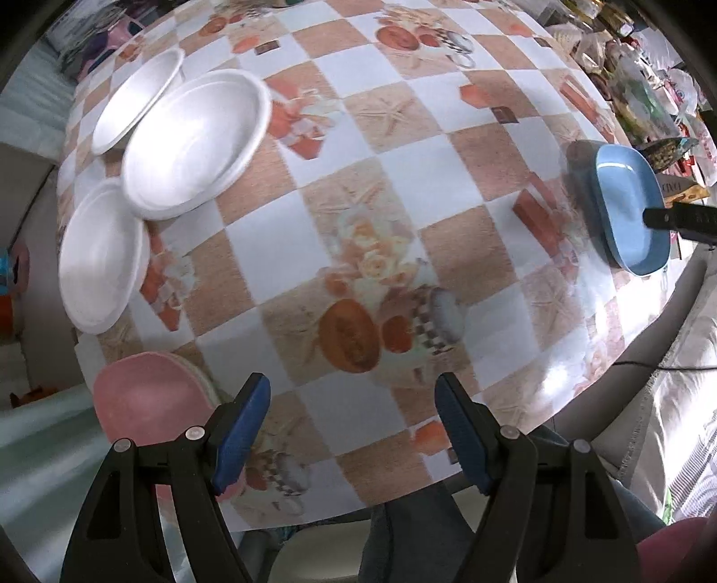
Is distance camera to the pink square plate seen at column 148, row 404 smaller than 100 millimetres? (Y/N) N.
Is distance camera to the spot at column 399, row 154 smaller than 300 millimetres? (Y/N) Y.
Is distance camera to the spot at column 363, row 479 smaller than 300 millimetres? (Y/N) Y.
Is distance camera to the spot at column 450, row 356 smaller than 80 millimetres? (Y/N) N.
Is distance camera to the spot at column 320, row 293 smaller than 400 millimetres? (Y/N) Y.
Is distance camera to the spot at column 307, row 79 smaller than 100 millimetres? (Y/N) N.
